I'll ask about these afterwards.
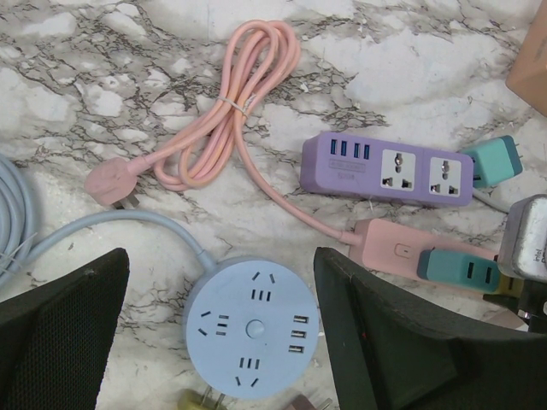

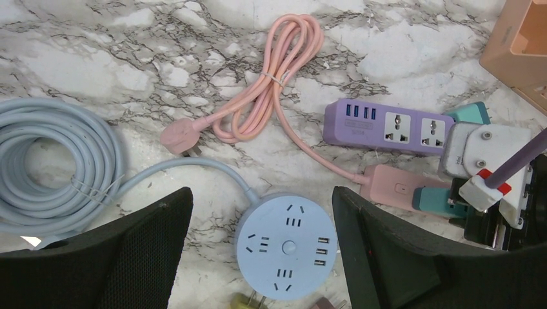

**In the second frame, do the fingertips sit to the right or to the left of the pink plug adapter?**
Left

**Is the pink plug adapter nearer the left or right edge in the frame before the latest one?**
Right

